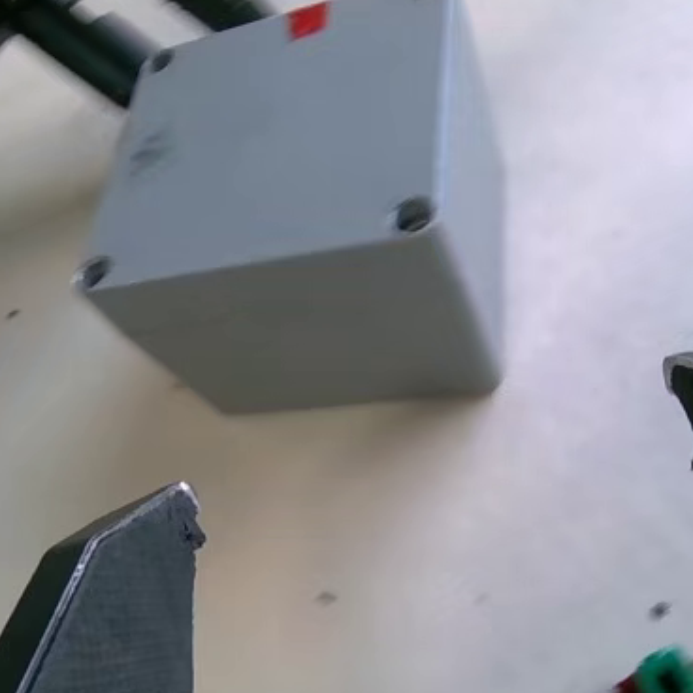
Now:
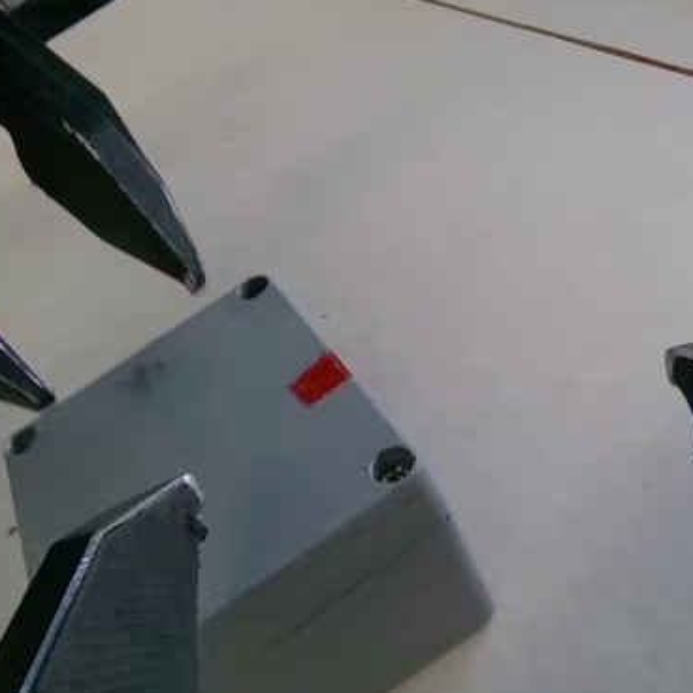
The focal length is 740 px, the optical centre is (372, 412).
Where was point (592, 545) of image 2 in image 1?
[630, 281]
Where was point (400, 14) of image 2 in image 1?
out of view
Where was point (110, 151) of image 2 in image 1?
out of view
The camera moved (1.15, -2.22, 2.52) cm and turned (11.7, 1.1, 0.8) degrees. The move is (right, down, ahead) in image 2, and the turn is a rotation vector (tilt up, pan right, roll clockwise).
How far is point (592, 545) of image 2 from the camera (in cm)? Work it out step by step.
Same point in image 1: (630, 281)
Lens distortion: small
Corrected for the turn = (630, 281) rotated by (-11.7, -1.1, -0.8) degrees = (610, 430)
Disparity in y = 430 - 545 = -115 px
Pixels from centre = 430 - 412 = 18 px
Depth = (focal length * move down - pixels from centre * move ahead) / disparity = (740 * (-2.22) - 18 * 2.52) / (-115) = (-1642.8 - 45.36) / (-115) = -1688.16 / (-115) = 14.7 cm
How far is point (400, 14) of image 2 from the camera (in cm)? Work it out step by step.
Same point in image 1: out of view, so can't triangulate
Depth: about 34.1 cm
